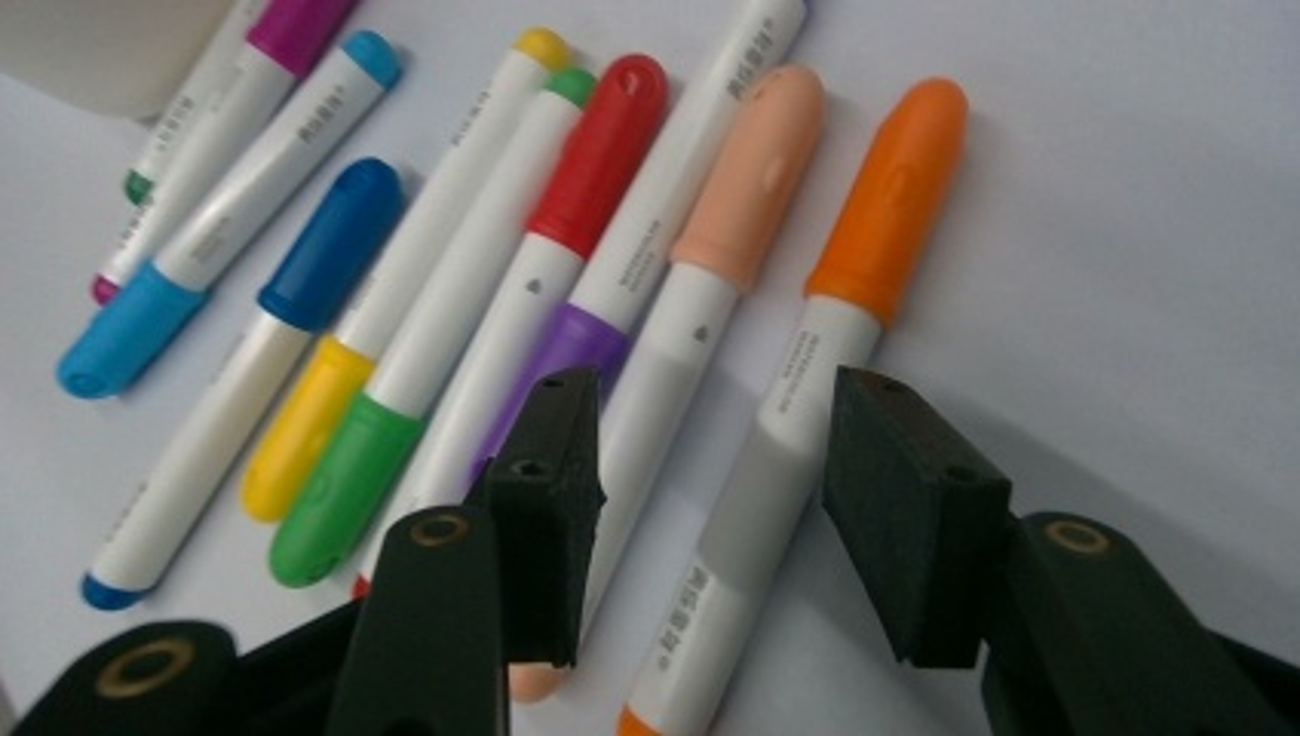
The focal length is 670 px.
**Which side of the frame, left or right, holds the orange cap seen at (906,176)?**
right

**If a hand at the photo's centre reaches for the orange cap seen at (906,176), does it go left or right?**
right

